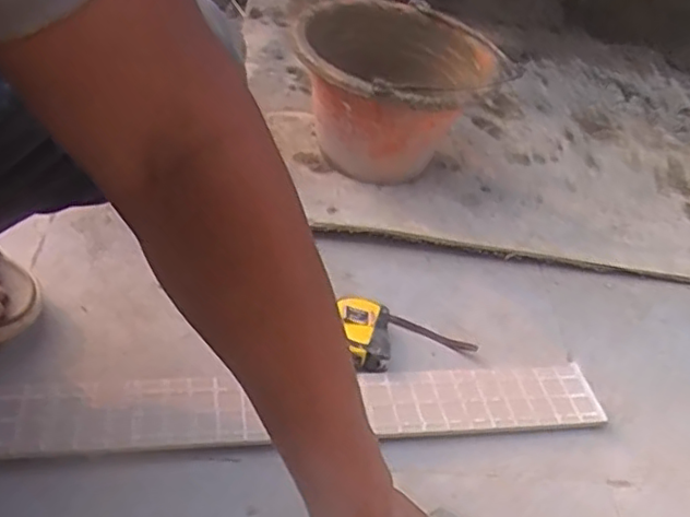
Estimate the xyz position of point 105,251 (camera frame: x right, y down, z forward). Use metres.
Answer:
(-0.268, -0.007, 0.751)

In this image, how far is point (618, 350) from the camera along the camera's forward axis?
2.543 ft

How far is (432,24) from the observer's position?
87.9 centimetres

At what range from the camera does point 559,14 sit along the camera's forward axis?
47.40 inches

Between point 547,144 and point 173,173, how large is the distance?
2.757 feet

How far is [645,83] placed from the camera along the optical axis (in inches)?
46.61

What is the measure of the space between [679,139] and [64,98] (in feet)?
3.544

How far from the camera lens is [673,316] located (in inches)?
32.54

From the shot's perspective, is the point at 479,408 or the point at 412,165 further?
the point at 412,165

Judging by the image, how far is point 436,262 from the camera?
0.804 metres

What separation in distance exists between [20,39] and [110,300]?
48.8cm

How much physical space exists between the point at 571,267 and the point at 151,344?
1.706 feet

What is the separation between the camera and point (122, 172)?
11.14 inches

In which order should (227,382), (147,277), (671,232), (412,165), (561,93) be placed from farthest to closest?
1. (561,93)
2. (671,232)
3. (412,165)
4. (147,277)
5. (227,382)

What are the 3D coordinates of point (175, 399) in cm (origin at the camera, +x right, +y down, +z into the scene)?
(-15.4, 12.8, 61.0)

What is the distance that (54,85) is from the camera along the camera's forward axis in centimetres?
25.7

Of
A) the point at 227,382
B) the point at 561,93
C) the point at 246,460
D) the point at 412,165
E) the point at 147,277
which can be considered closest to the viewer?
the point at 246,460

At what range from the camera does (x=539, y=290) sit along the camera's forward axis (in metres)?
0.825

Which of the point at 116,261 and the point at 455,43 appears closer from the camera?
the point at 116,261

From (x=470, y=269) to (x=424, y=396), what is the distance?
0.206 meters

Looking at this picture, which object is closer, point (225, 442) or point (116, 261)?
point (225, 442)

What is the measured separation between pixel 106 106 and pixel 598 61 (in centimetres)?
115.0

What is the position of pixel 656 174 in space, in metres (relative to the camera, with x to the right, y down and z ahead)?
(0.479, -0.129, 1.030)
